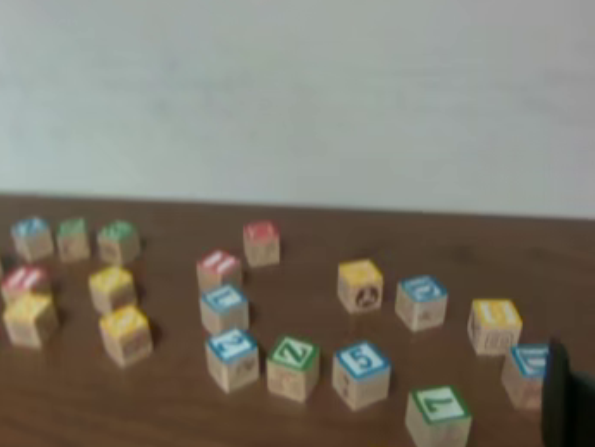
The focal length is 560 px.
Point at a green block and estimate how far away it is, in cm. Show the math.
Location: (294, 352)
Edge pixels: (274, 346), (315, 360)
Size in the image = √((315 - 274)² + (360 - 346)²) = 43 px
True size ≈ 3.1 cm
Distance from the camera = focal length · true size / size in the image = 560 · 3.1 / 43 = 40.4 cm
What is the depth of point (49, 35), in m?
0.599
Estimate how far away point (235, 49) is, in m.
0.571
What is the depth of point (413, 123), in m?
0.577
